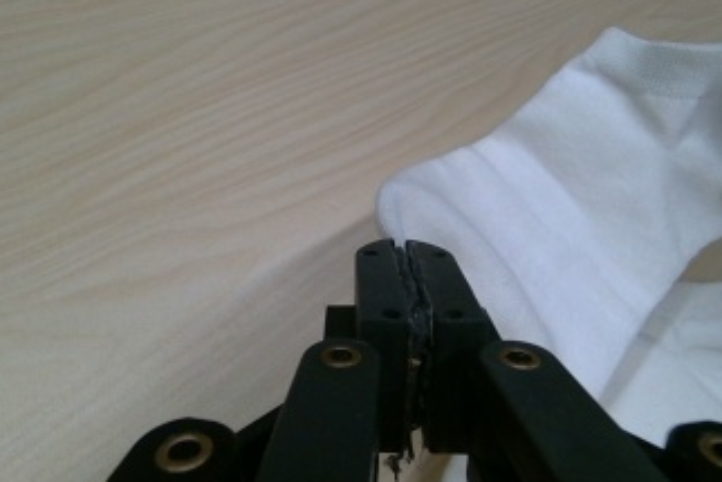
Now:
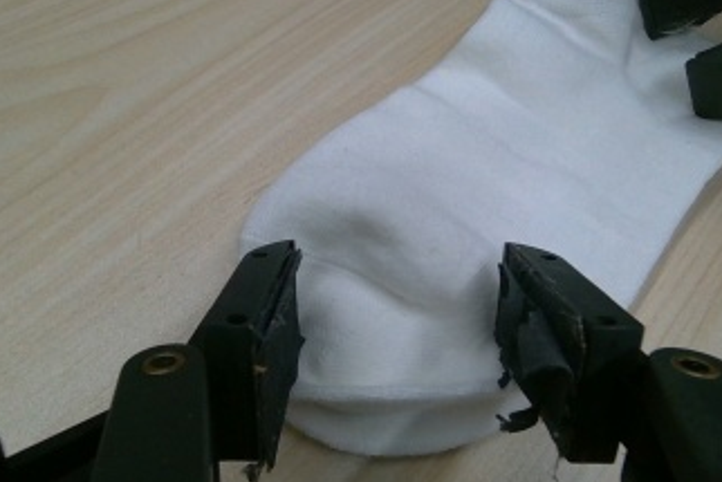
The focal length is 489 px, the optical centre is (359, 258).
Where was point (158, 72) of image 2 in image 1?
[295, 242]
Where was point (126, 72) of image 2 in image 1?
[272, 240]
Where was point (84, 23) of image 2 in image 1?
[240, 192]
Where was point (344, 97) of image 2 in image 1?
hidden
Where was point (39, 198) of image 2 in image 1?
[209, 343]
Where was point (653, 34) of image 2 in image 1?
moved
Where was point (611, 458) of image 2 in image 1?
on the gripper
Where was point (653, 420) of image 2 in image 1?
on the gripper
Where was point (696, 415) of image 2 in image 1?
on the gripper
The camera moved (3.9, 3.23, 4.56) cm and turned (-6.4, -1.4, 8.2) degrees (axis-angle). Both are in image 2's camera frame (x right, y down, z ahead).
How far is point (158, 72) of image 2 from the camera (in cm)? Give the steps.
Same point in image 1: (295, 242)
Lens distortion: small
Corrected for the turn = (295, 242) rotated by (6.4, 1.4, -8.2) degrees = (301, 196)
Shift in x = 301 - 158 = 143 px
Pixels from centre = 301 - 359 = -58 px
Depth = (focal length * move right - pixels from centre * move ahead) / shift = (489 * 3.9 - (-58) * 4.56) / 143 = (1907.1 - (-264.48)) / 143 = 2171.58 / 143 = 15.2 cm
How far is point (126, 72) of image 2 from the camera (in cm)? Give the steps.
Same point in image 1: (272, 240)
Lens distortion: small
Corrected for the turn = (272, 240) rotated by (6.4, 1.4, -8.2) degrees = (278, 197)
Shift in x = 278 - 126 = 152 px
Pixels from centre = 278 - 359 = -81 px
Depth = (focal length * move right - pixels from centre * move ahead) / shift = (489 * 3.9 - (-81) * 4.56) / 152 = (1907.1 - (-369.36)) / 152 = 2276.46 / 152 = 15.0 cm
